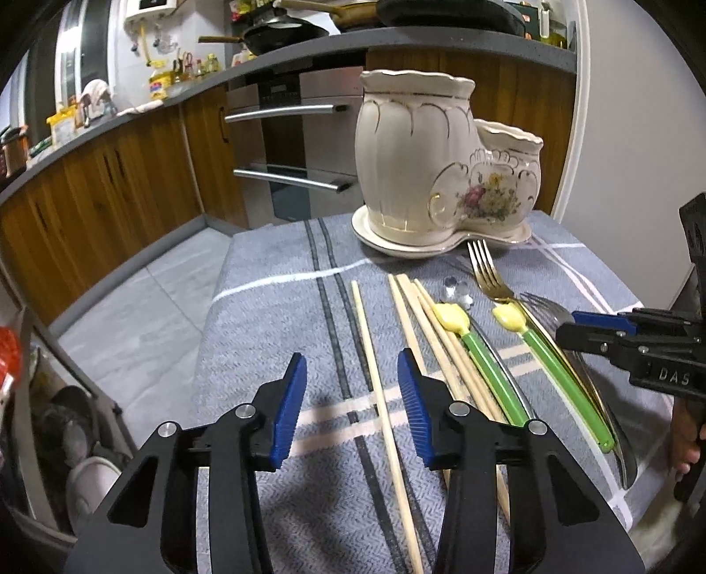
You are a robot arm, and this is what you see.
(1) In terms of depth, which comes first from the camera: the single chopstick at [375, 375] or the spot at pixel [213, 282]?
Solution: Should be the single chopstick at [375, 375].
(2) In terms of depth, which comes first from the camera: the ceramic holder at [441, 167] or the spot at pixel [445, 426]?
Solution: Should be the spot at pixel [445, 426].
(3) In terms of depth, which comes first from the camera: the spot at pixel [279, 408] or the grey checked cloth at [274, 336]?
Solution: Should be the spot at pixel [279, 408].
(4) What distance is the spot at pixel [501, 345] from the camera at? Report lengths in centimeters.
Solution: The camera is 15.9 centimeters from the spot at pixel [501, 345].
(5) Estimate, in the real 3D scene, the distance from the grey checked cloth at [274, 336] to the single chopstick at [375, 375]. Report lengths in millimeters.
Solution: It's about 71 millimeters.
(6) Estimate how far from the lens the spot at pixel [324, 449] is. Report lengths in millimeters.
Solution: Estimated at 115 millimeters.
